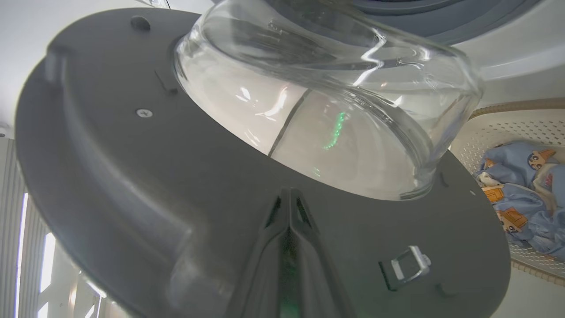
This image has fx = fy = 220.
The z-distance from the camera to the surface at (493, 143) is 404mm.
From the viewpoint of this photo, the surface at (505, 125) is 372mm away.
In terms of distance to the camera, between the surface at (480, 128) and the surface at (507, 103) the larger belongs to the surface at (480, 128).
